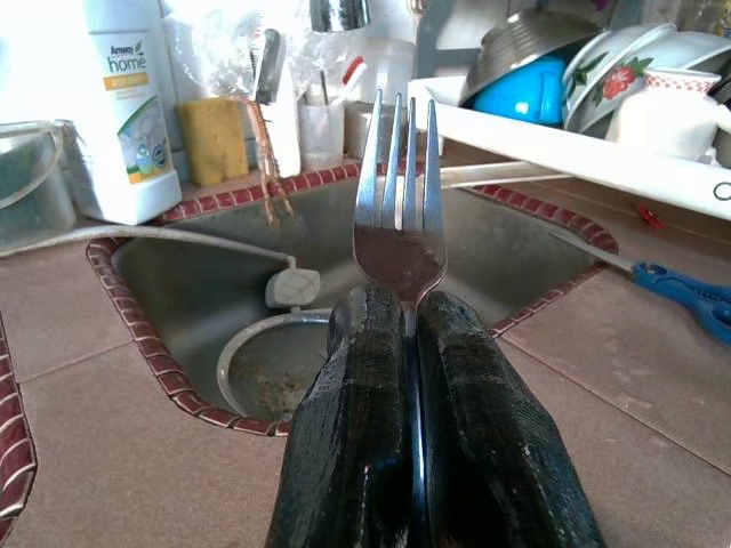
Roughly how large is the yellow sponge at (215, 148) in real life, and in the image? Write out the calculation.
True size ≈ 8.9 cm
Edges: (206, 99), (221, 180)
Size in pixels = sqrt((221 - 206)^2 + (180 - 99)^2) = 82 px
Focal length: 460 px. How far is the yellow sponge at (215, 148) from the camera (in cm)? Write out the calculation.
Depth = focal length * true size / size in pixels = 460 * 8.9 / 82 = 49.9 cm
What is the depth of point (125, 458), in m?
0.217
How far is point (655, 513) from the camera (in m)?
0.198
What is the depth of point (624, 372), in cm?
27.2
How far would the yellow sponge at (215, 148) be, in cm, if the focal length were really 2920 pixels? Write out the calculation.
Depth = focal length * true size / size in pixels = 2920 * 8.9 / 82 = 316.9 cm
